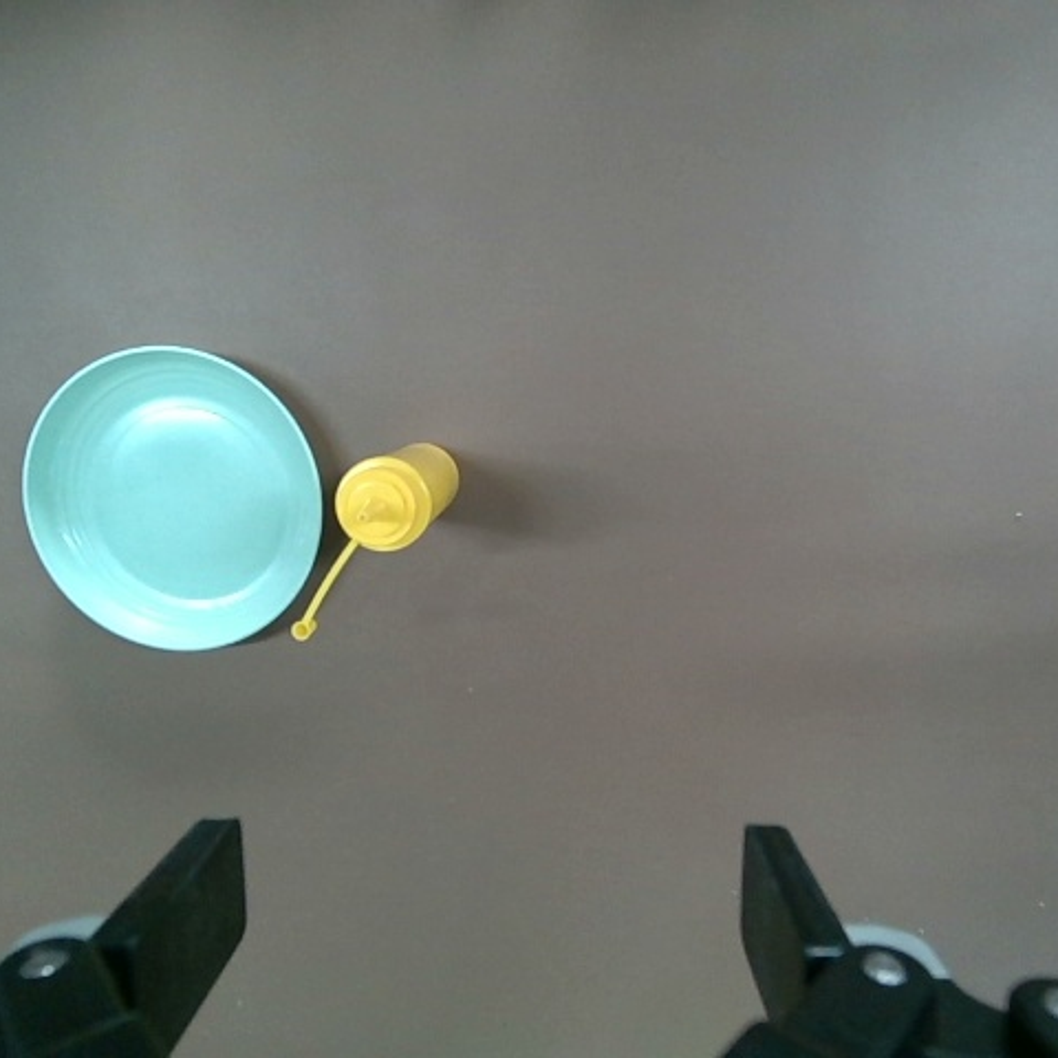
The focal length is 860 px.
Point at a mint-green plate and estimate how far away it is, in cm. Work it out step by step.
Pixel: (170, 483)
Edges: (171, 347), (171, 649)
Size in the image = 649 - 347 = 302 px
True size ≈ 19.9 cm
Distance from the camera = focal length · true size / size in the image = 860 · 19.9 / 302 = 56.7 cm
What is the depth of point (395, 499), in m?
0.416
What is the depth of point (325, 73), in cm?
52.4
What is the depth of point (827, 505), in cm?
55.6
